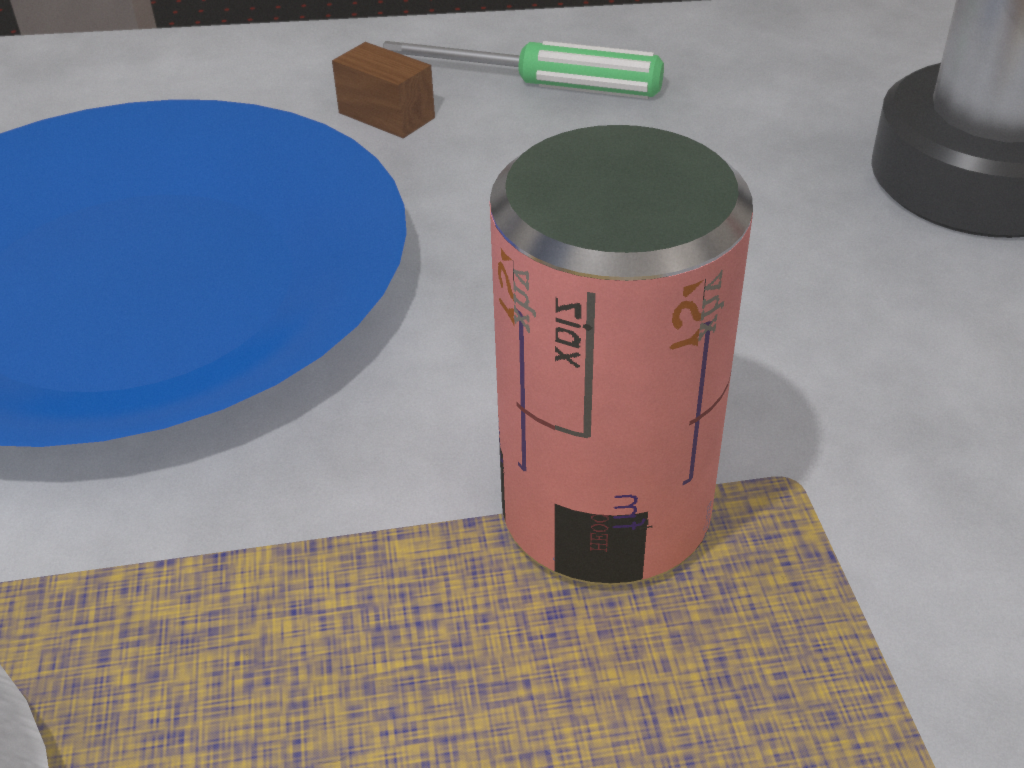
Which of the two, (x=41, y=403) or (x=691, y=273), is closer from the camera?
(x=691, y=273)

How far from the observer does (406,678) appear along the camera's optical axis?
0.34 meters

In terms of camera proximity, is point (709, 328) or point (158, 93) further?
point (158, 93)

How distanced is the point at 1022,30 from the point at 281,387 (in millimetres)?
304

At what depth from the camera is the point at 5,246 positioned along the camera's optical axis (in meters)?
0.49

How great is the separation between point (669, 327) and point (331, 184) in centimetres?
24.8

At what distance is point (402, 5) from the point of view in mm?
2660

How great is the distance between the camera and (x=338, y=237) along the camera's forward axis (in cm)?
47.6

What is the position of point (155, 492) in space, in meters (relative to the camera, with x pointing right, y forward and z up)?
(-0.117, 0.391, -0.036)

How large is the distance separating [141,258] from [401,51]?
0.617 feet

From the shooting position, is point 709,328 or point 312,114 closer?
point 709,328

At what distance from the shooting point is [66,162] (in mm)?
518

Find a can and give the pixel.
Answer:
(614, 345)

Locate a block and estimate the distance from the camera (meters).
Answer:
(384, 89), 0.542 meters

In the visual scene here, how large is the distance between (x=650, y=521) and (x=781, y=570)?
0.05 meters

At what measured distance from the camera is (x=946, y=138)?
18.79 inches

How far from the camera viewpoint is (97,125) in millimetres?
528

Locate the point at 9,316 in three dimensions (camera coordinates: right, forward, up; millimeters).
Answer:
(-192, 455, 26)

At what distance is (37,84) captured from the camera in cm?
60.0
